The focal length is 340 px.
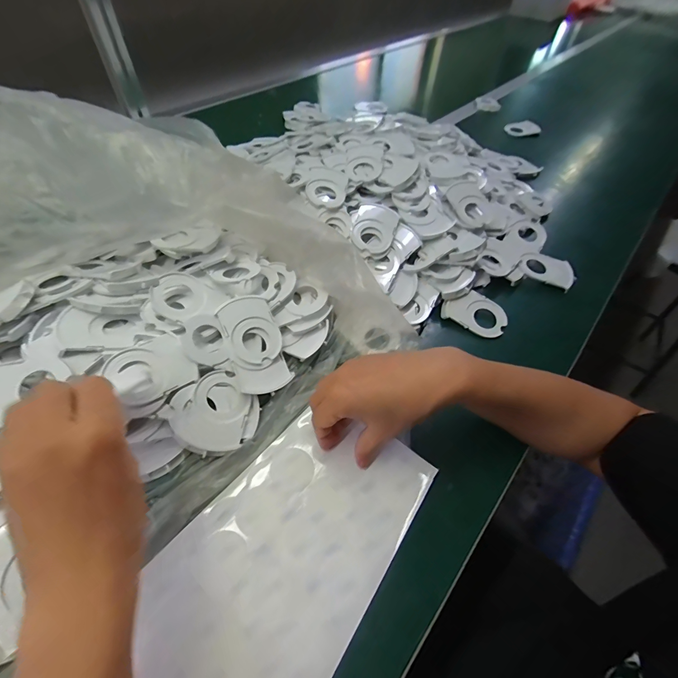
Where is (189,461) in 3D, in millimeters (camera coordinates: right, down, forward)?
(-136, 111, 312)

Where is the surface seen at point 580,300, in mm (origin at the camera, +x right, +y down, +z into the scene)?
(337, -54, 480)

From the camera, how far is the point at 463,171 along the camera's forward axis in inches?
20.26

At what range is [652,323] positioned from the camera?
134.2 centimetres

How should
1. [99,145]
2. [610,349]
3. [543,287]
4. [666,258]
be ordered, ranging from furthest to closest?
1. [610,349]
2. [666,258]
3. [543,287]
4. [99,145]

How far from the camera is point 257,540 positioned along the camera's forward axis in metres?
0.28

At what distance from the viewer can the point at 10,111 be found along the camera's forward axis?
1.015 ft

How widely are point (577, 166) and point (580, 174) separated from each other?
0.02 metres

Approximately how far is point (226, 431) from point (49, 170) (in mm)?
294

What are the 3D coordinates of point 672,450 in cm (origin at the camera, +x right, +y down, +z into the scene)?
(26.4, 8.9, 27.2)

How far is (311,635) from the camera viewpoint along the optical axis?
0.25 meters

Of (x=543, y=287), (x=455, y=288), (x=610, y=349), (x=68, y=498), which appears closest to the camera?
(x=68, y=498)

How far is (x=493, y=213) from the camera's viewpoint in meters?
0.51

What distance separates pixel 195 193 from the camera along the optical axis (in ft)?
1.13

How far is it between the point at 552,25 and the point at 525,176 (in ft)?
5.61

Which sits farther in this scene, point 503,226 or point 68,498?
point 503,226

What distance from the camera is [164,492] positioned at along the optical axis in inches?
11.72

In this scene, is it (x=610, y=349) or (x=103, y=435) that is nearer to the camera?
(x=103, y=435)

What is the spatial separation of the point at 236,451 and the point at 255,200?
269 millimetres

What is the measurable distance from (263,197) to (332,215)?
101mm

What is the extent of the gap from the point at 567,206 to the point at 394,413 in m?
0.61

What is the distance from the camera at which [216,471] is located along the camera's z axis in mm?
309

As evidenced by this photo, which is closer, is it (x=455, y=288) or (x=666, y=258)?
(x=455, y=288)
